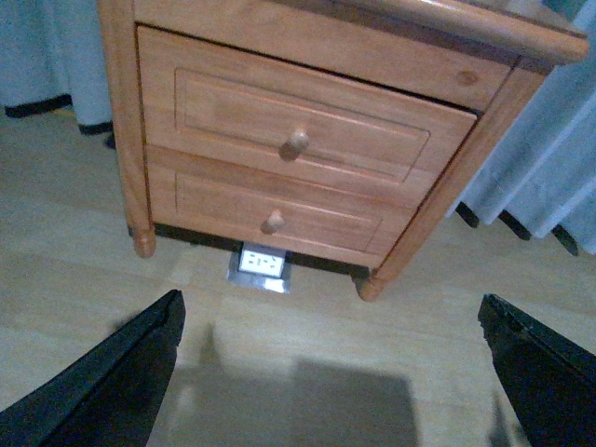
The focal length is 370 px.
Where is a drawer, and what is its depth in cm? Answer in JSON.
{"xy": [220, 102], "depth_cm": 41.1}
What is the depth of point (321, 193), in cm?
49.5
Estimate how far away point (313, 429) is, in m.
0.541
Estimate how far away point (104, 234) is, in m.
0.678
